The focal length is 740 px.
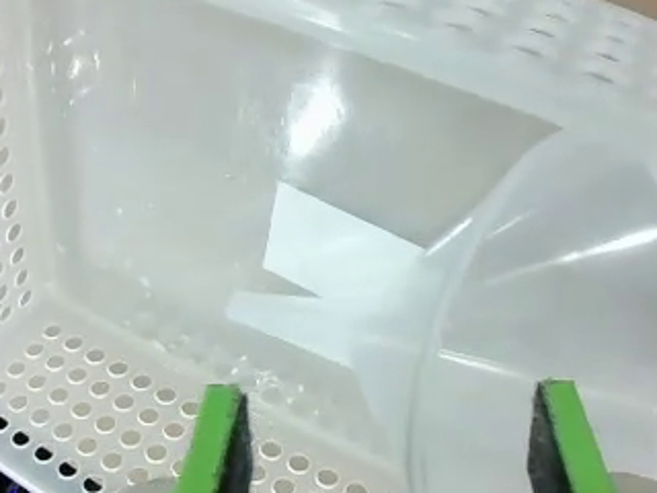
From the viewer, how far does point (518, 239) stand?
0.598ft

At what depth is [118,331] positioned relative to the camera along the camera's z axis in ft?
0.990

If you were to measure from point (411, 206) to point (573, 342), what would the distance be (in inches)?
2.25

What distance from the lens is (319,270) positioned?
0.751ft

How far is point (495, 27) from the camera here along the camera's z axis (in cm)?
11.0

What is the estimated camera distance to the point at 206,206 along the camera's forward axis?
0.238 m

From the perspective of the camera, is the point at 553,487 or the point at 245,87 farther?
the point at 245,87

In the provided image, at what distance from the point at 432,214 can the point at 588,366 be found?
0.059 m

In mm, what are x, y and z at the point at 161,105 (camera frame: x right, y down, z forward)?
(-52, -44, 224)

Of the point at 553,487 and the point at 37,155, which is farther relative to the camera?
the point at 37,155

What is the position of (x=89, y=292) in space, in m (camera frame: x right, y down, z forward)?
(-0.100, 0.019, 0.298)

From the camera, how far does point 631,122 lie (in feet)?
0.289

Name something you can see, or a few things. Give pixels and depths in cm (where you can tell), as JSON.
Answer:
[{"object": "clear funnel", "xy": [553, 317]}, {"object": "folded white paper", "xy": [319, 255], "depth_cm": 22.6}]

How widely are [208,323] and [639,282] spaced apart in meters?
0.157

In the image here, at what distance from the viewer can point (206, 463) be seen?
117mm

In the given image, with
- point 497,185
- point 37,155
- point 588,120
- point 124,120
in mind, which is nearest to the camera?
point 588,120

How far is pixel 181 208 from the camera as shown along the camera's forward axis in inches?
9.60

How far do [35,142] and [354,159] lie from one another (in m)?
0.132
